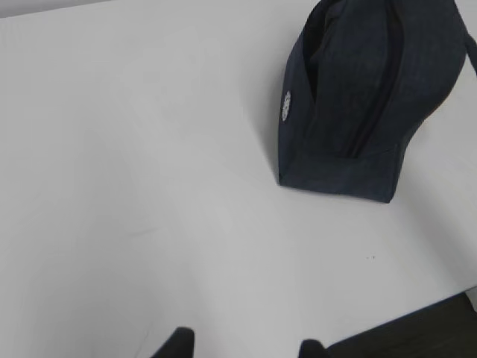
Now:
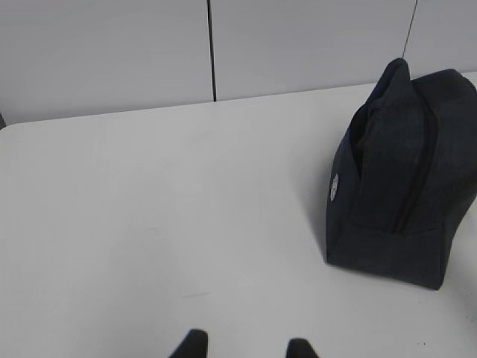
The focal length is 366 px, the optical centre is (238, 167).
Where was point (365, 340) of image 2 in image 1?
[317, 258]
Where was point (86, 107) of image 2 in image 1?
out of view
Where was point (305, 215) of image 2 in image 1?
[256, 132]
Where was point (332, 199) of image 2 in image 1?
[283, 119]
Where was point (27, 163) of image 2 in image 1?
out of view
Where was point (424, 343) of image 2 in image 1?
[372, 255]
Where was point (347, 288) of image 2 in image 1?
[300, 208]
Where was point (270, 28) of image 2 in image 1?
out of view
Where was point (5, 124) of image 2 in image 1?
out of view
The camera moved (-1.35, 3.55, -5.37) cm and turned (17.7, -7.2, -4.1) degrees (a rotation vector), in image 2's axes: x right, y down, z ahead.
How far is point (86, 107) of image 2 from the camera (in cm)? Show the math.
Match in image 1: out of view, so can't triangulate
Depth: about 71.8 cm
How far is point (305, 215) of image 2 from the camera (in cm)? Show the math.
Match in image 1: (256, 132)
Lens distortion: small
Without the rotation = (256, 132) rotated by (-17.7, 7.2, 4.1) degrees = (302, 250)
Disparity in y = 250 - 215 = 35 px
Pixels from centre = 250 - 167 = 83 px
Depth = (focal length * move down - pixels from centre * move ahead) / disparity = (366 * 3.55 - 83 * (-5.37)) / 35 = (1299.3 - (-445.71)) / 35 = 1745.01 / 35 = 49.9 cm
